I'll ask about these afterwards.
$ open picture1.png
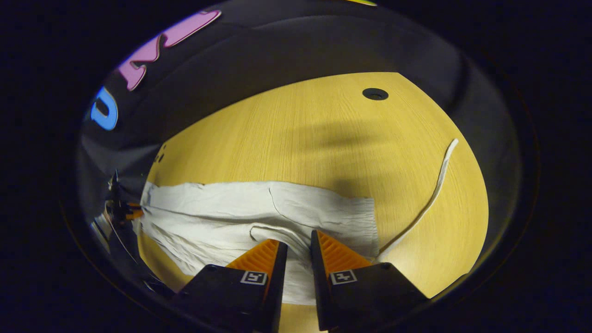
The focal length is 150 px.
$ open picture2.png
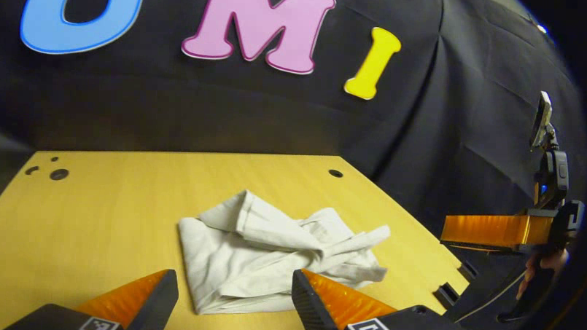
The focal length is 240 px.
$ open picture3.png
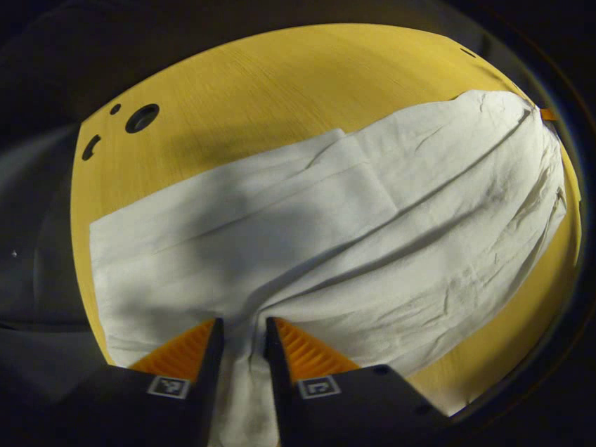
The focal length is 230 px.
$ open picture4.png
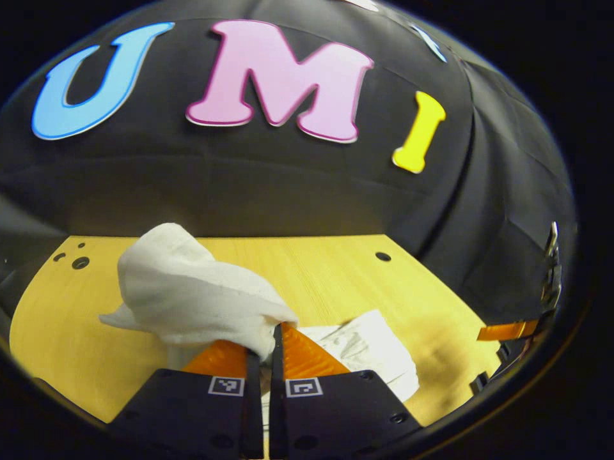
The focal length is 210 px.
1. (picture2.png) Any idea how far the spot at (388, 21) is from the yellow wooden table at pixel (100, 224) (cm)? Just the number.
103.9
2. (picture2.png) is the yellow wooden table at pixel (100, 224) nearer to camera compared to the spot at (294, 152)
Yes
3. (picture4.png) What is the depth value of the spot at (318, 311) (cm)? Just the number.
35.9
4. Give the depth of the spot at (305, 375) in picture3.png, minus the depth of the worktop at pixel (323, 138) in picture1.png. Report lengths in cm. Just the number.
-13.7
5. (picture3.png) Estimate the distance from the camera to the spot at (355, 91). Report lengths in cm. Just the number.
19.4
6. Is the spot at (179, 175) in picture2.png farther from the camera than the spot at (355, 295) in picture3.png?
Yes
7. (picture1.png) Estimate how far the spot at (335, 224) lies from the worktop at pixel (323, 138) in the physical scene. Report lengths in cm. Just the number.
13.8
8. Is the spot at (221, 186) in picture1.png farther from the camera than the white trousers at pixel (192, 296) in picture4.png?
Yes
